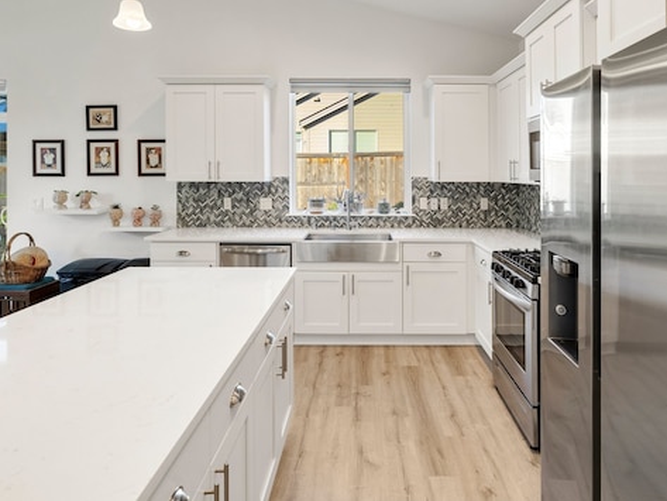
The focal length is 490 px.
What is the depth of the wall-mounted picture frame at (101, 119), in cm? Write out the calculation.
Edges: (85, 118), (118, 118)
True size: about 30.8 cm
Apparent size = 118 - 85 = 33 px
Distance from the camera = focal length * true size / apparent size = 490 * 30.8 / 33 = 457.3 cm
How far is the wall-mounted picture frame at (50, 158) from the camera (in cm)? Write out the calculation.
Edges: (48, 139), (48, 176)
True size: about 35.2 cm
Apparent size = 176 - 139 = 37 px
Distance from the camera = focal length * true size / apparent size = 490 * 35.2 / 37 = 466.2 cm
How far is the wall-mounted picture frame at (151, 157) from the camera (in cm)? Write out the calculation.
Edges: (151, 139), (151, 176)
True size: about 35.1 cm
Apparent size = 176 - 139 = 37 px
Distance from the camera = focal length * true size / apparent size = 490 * 35.1 / 37 = 464.8 cm
